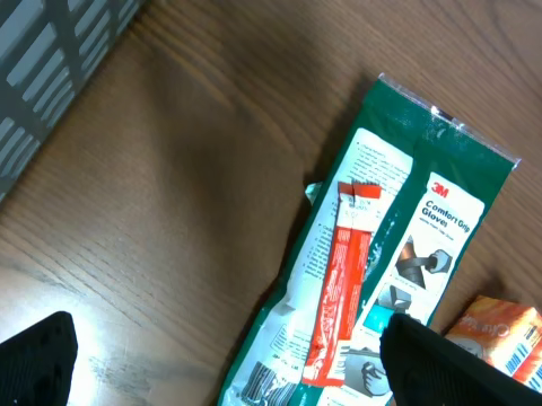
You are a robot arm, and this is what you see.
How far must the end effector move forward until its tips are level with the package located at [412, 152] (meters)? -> 0.194 m or so.
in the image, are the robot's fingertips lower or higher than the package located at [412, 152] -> The robot's fingertips are lower in the image.
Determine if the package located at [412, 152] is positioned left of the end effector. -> No.
